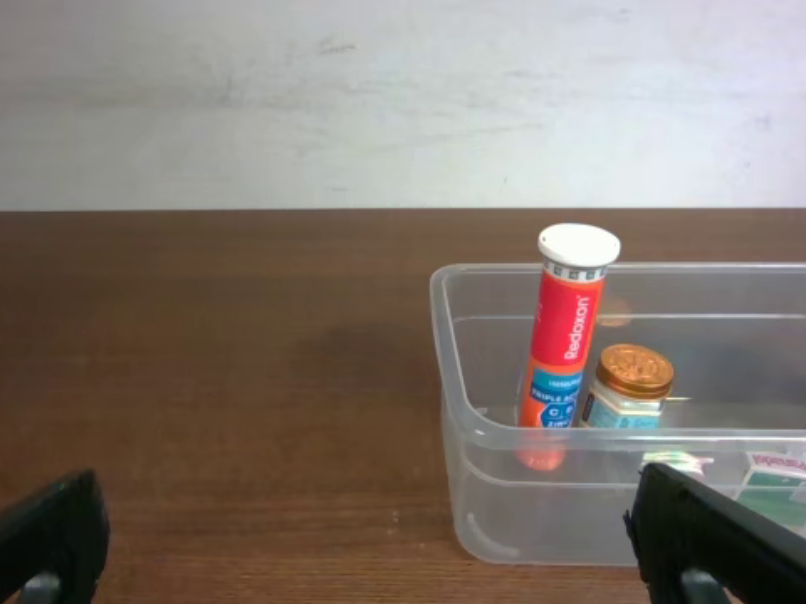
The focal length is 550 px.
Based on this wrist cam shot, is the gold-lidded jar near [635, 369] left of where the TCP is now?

no

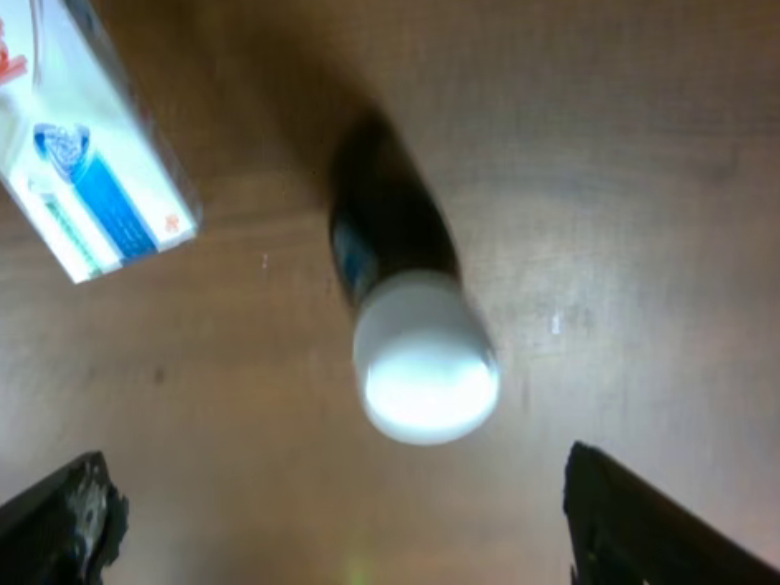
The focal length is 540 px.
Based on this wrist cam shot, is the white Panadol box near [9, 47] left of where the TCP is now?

yes

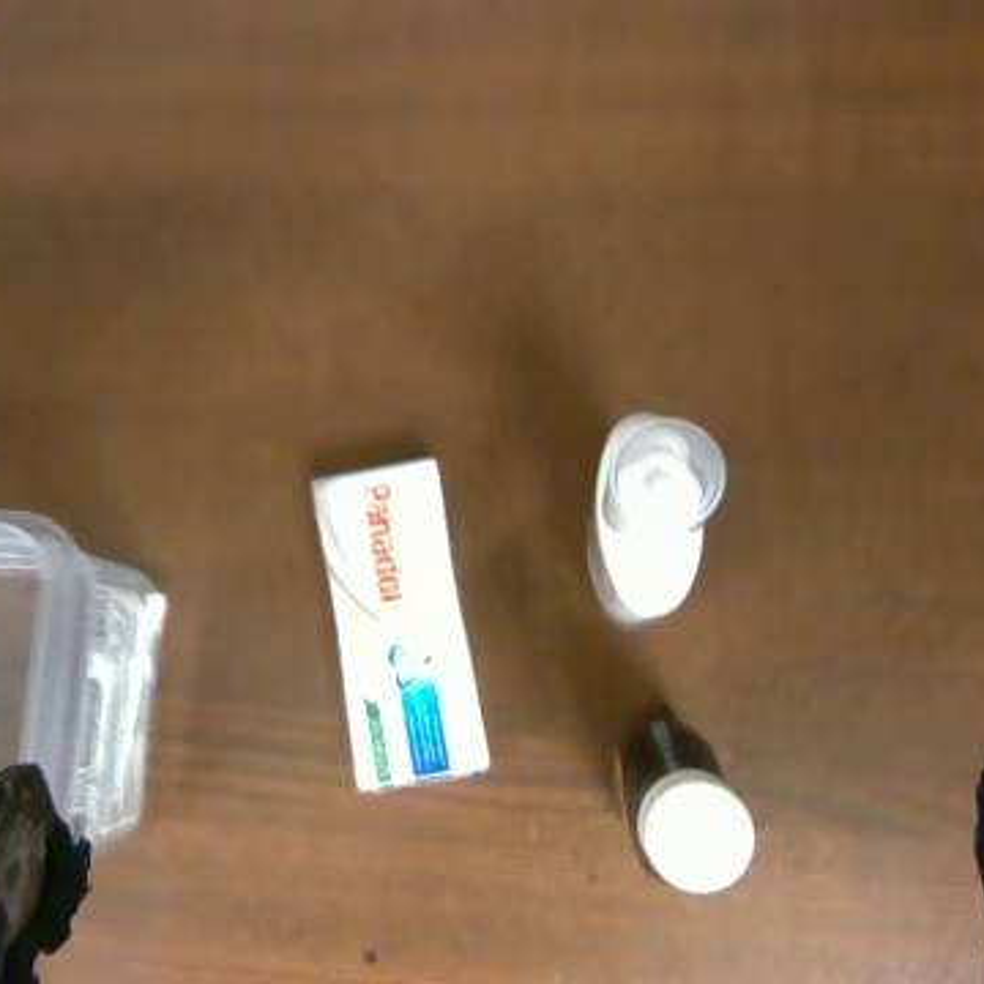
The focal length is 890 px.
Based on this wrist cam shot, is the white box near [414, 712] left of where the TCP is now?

yes

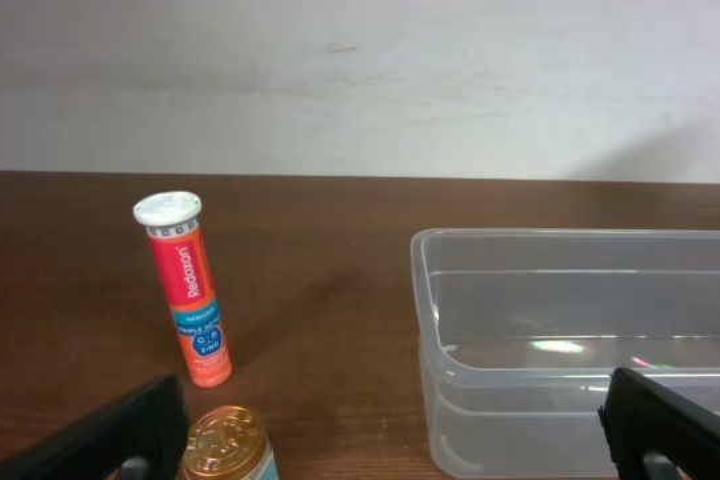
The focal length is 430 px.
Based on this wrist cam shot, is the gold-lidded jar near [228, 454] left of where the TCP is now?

yes

